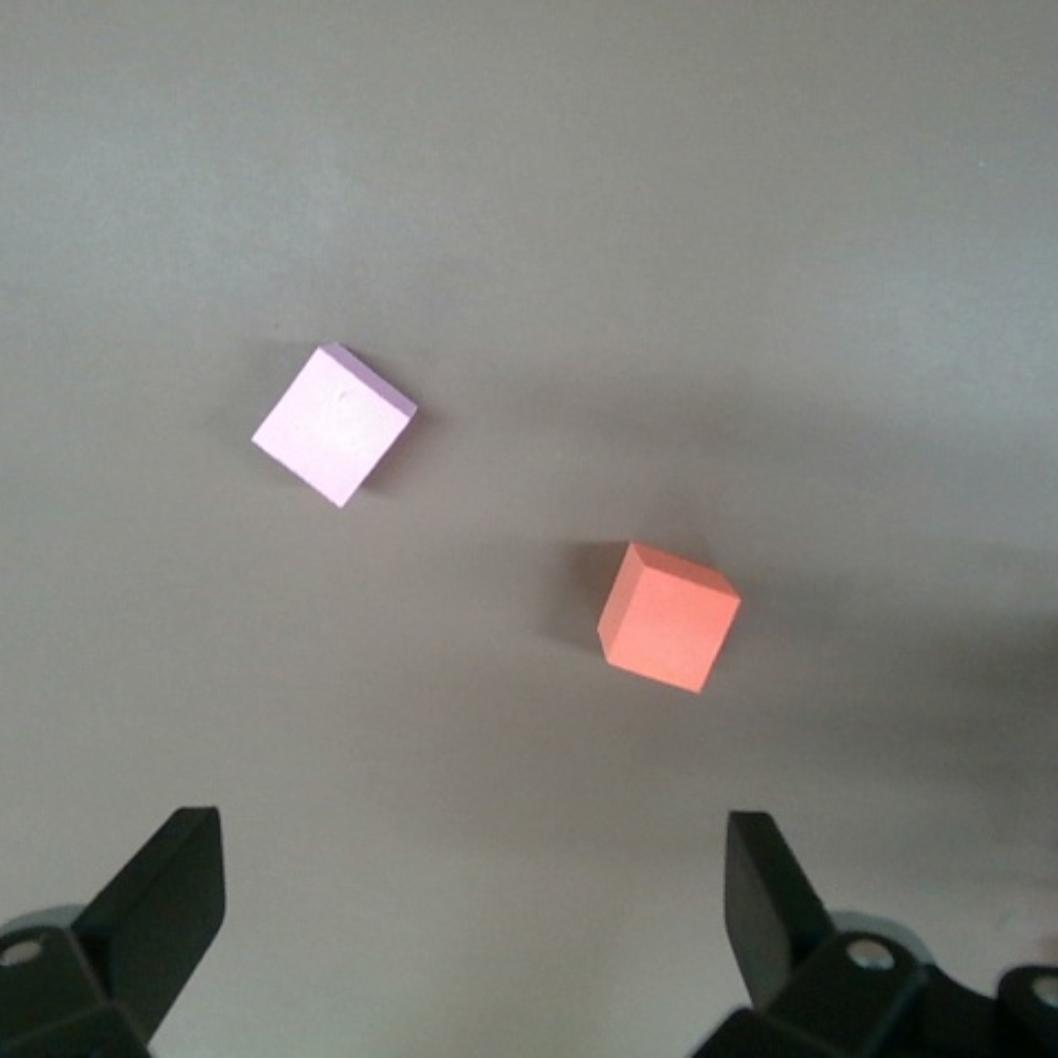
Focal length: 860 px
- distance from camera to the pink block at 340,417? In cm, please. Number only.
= 45.6
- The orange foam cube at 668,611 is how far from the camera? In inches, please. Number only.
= 19.2
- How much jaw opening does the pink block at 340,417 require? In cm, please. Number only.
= 5.9
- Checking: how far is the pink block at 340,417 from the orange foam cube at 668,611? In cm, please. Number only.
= 21.2
